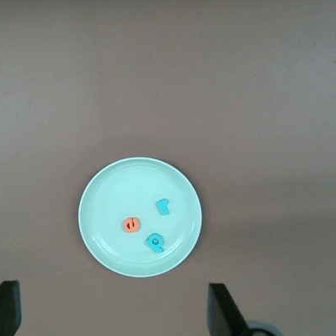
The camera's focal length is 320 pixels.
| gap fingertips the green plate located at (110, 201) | 38 centimeters |
